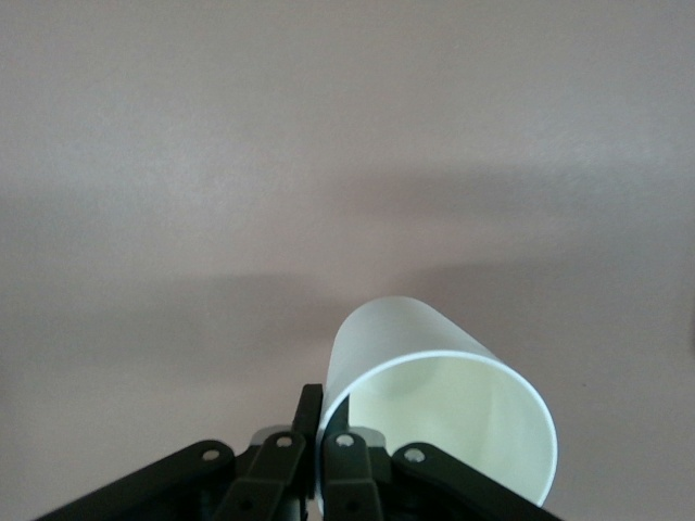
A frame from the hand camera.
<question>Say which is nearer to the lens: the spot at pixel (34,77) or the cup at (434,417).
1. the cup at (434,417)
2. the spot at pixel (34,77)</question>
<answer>1</answer>
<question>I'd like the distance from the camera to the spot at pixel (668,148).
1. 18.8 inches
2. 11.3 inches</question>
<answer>2</answer>
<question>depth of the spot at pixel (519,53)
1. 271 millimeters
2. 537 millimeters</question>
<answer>1</answer>
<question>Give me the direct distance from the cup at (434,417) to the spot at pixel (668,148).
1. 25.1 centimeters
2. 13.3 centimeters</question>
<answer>1</answer>
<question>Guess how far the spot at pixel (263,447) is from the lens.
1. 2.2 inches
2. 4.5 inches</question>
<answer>2</answer>
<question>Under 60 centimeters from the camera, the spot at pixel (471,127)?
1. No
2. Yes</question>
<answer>2</answer>
